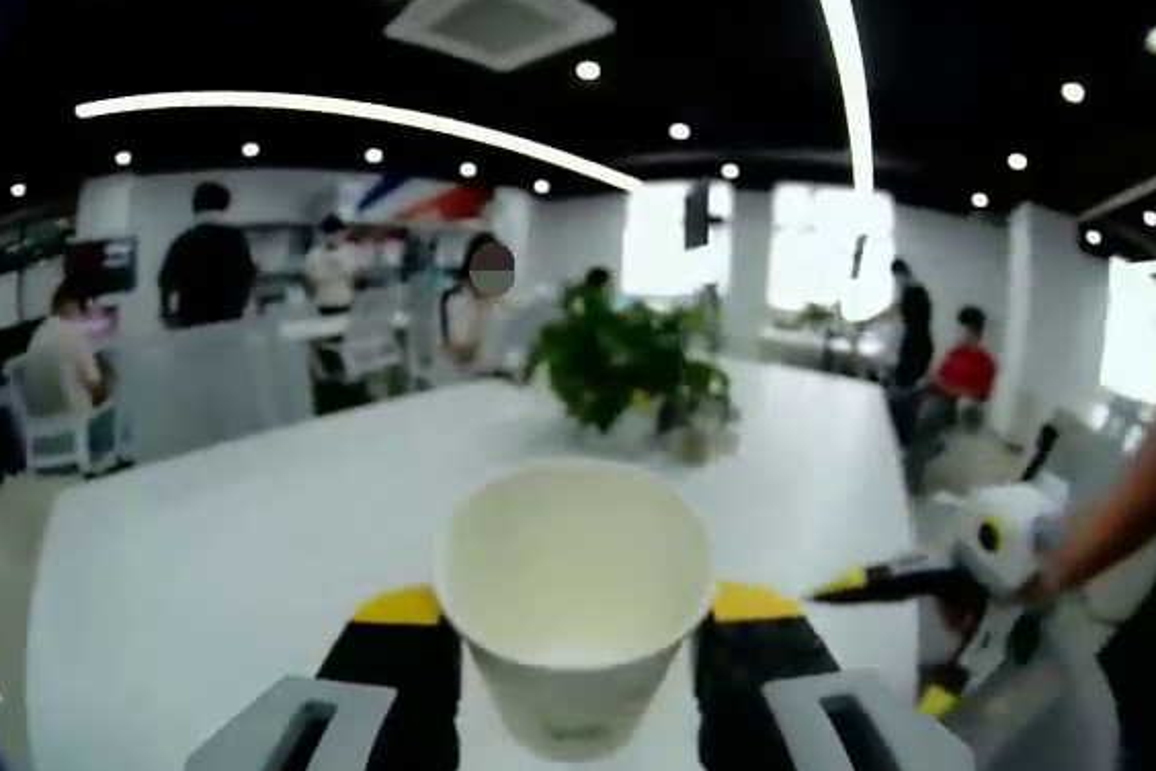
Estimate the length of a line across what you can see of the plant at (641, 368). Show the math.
True span ≈ 39.2 cm
Edges: (533, 347), (728, 385)
Apparent span = √((728 − 533)² + (385 − 347)²) = 199 px
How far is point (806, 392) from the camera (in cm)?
137.5
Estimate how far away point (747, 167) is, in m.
4.803
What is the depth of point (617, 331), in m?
0.750
